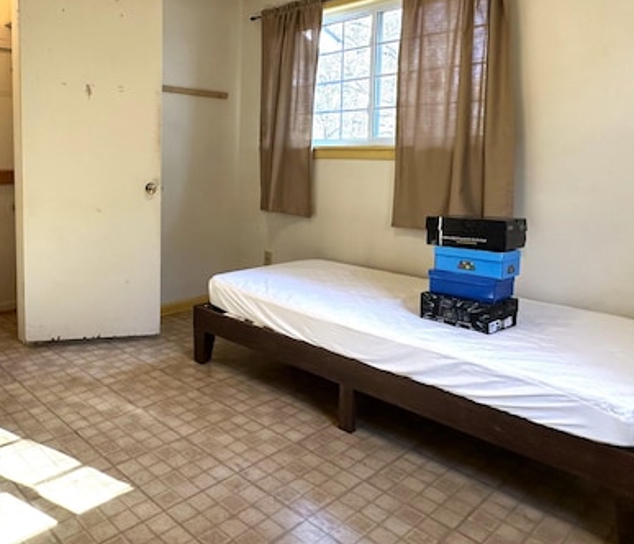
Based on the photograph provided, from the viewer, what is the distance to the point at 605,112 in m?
2.31

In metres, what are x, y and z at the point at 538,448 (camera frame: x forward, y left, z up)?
(1.73, -0.69, -0.54)

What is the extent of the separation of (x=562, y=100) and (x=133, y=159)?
241 centimetres

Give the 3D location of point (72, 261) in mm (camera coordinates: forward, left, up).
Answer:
(3045, 1483, 75)

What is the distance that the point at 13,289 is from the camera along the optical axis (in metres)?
3.82

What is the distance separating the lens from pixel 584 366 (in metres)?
1.75

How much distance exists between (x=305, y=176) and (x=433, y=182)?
0.99 meters

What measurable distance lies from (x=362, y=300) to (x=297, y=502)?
0.94 m

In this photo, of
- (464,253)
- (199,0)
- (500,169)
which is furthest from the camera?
(199,0)

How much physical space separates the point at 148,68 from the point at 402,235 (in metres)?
1.87

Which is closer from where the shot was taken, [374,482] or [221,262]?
[374,482]

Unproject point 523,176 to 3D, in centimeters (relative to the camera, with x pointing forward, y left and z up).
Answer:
(258, -103, 49)

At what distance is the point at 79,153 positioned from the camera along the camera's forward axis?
2.94 m

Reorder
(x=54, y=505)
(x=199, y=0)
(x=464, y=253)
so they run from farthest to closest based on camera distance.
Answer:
(x=199, y=0) > (x=464, y=253) > (x=54, y=505)

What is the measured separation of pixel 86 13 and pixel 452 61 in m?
2.11

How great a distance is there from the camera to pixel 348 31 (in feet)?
10.7

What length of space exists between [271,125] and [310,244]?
2.99 feet

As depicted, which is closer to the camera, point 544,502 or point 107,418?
point 544,502

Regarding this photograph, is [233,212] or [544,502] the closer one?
[544,502]

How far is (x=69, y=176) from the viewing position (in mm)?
2937

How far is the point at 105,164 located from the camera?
302 centimetres

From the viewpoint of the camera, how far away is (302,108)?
3418 mm

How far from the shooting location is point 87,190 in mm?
3006
